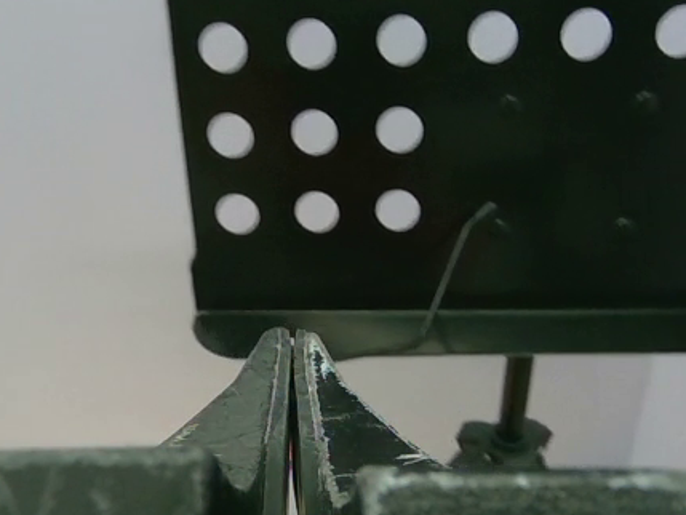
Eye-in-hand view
Q: I want the one farther from the camera, the spot at [125, 5] or the spot at [203, 42].
A: the spot at [125, 5]
Q: Let me know the depth of the spot at [419, 424]. No need to be exact. Write numbers in words.
A: seventy-four centimetres
Q: how far the spot at [493, 152] from the spot at [125, 5]
No need to be exact. Write numbers in words.
A: thirty-four centimetres
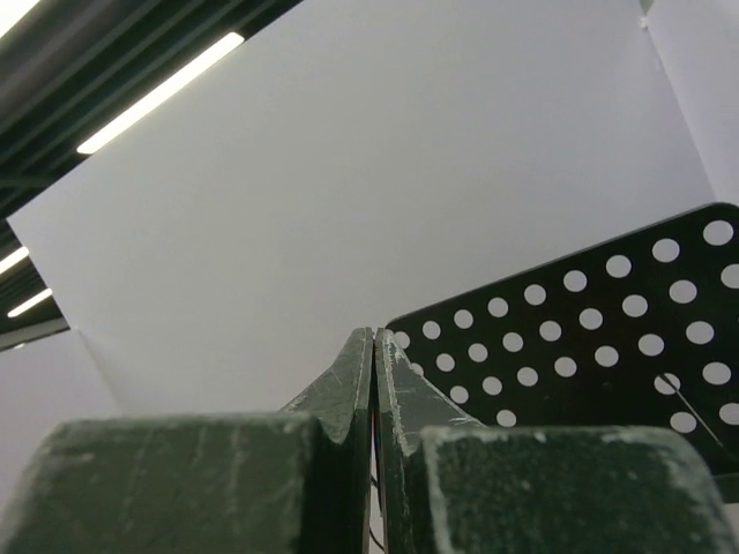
Q: I want the one farther from the camera, the spot at [282, 259] or the spot at [613, 402].
A: the spot at [282, 259]
Q: Let me know the depth of the spot at [0, 312]. No need to be exact. Write numbers in words.
A: four hundred twenty centimetres
Q: how far the spot at [282, 259] from the spot at [0, 312]
No need to be exact. Write numbers in words.
A: four hundred seventy-seven centimetres
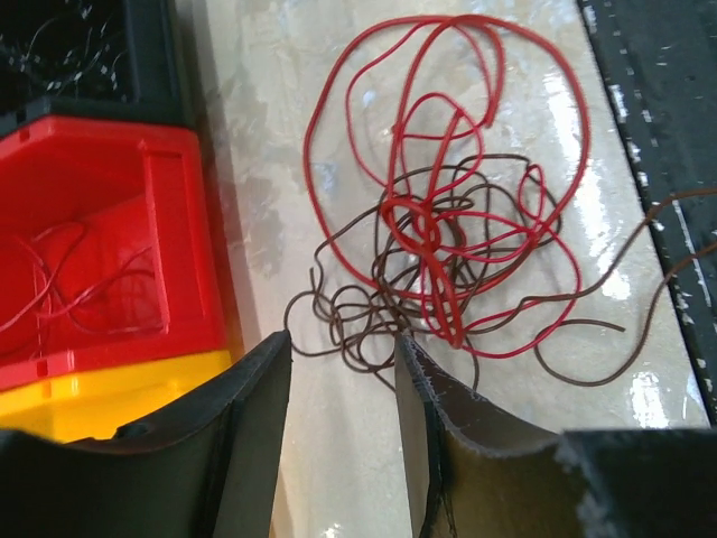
Q: I want the one farther from the camera, the spot at [258, 435] or the spot at [369, 417].
A: the spot at [369, 417]
Q: Let me know the depth of the spot at [688, 297]. No need to be exact. Write numbers in words.
A: eighteen centimetres
Q: how far the spot at [296, 219] from the spot at [24, 297]
No need to be exact. Write numbers in words.
A: twenty centimetres
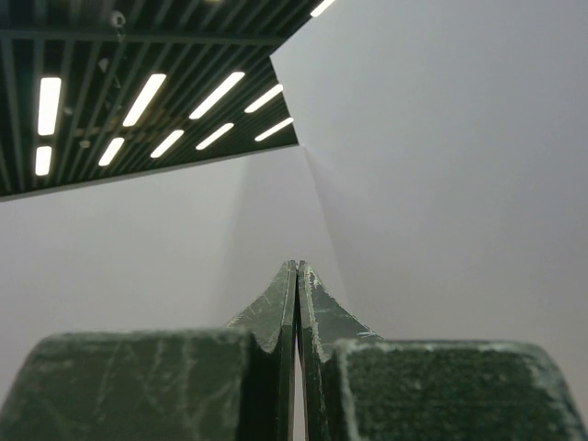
Q: I want the one farther from the camera, the spot at [213, 26] or the spot at [391, 183].
A: the spot at [213, 26]
Q: Let me know the depth of the spot at [113, 68]. No need to be exact. Write numbers in words.
A: two hundred fifty-four centimetres
Q: how far the spot at [477, 99] from the spot at [385, 42]
No need to be exact. Write numbers in words.
A: twenty-four centimetres
